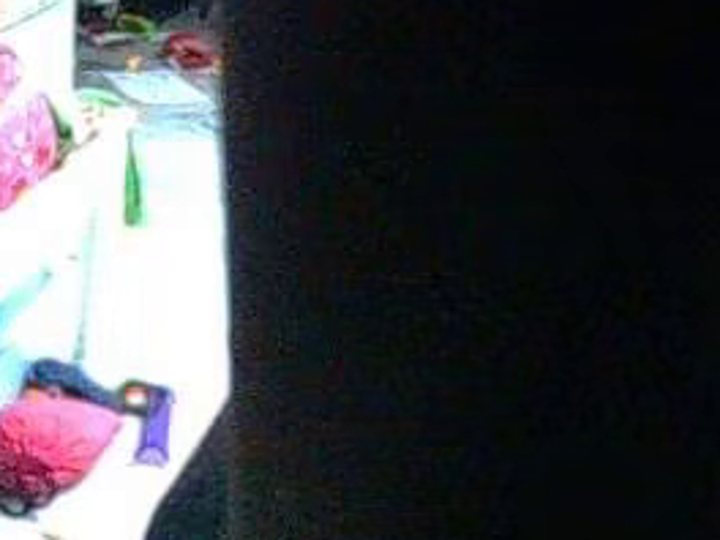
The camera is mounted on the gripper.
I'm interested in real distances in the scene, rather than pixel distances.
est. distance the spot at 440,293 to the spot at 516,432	0.9 cm
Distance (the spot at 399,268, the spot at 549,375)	1.0 cm
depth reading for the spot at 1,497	132.2 cm
